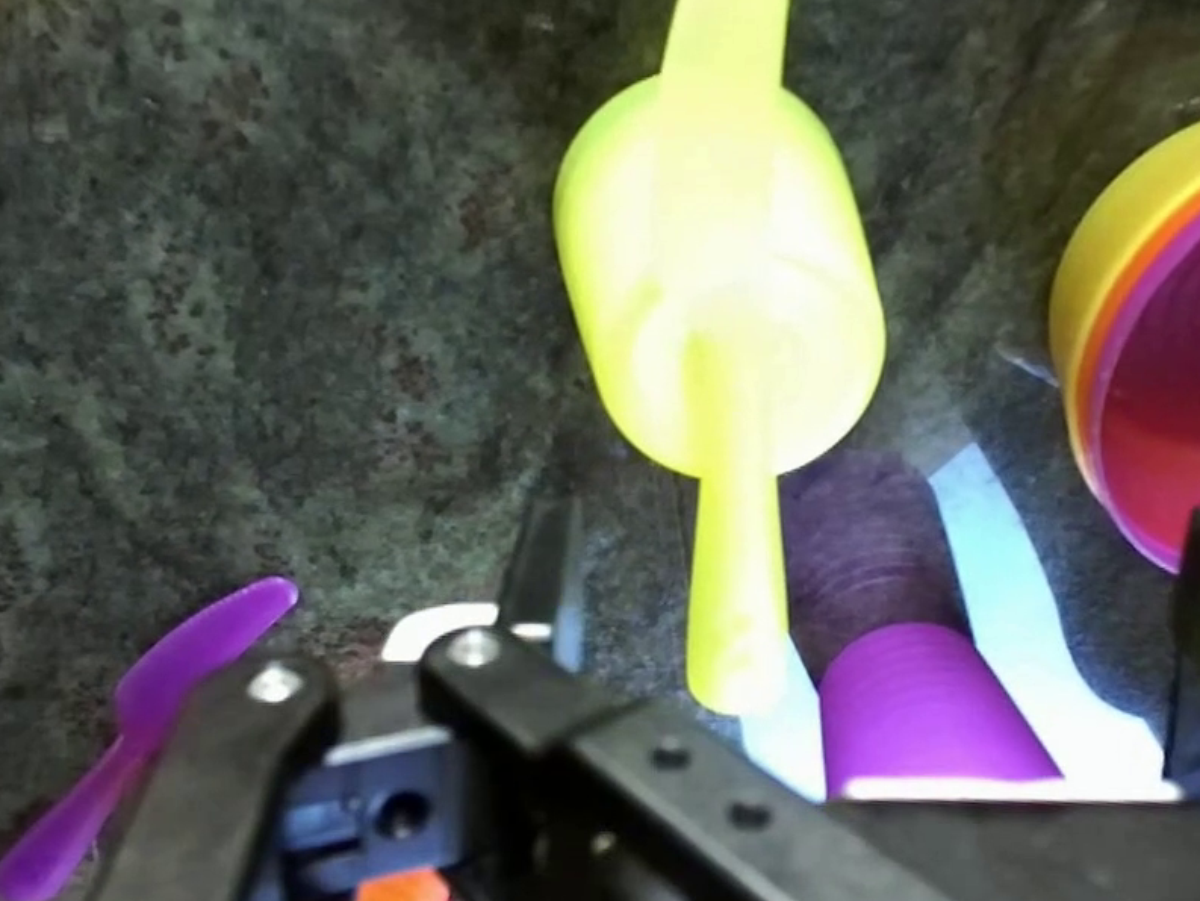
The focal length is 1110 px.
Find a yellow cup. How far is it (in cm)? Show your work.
Position in the image: (828, 288)
Endpoints: (577, 327), (873, 271)
Apparent span = √((873 - 577)² + (327 - 271)²) = 301 px
Actual span ≈ 6.0 cm
Depth = focal length × actual span / apparent span = 1110 × 6.0 / 301 = 22.1 cm
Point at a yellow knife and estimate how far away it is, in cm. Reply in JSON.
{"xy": [728, 256], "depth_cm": 20.1}
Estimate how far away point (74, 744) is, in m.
0.361
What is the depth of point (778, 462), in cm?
22.6
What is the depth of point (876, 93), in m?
0.272
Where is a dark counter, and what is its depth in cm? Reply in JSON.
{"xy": [297, 273], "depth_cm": 28.5}
